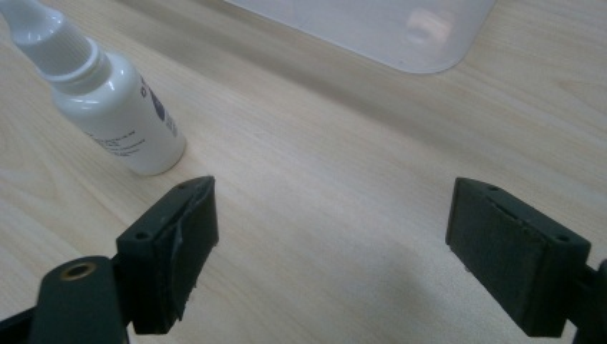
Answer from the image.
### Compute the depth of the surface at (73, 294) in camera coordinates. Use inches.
2.1 inches

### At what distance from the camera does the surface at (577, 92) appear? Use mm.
153 millimetres

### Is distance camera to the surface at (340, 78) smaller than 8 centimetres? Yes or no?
No

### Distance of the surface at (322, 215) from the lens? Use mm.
137 millimetres

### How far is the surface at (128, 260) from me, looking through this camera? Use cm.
6.1 centimetres

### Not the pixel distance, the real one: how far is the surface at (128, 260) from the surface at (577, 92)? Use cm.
20.2 centimetres

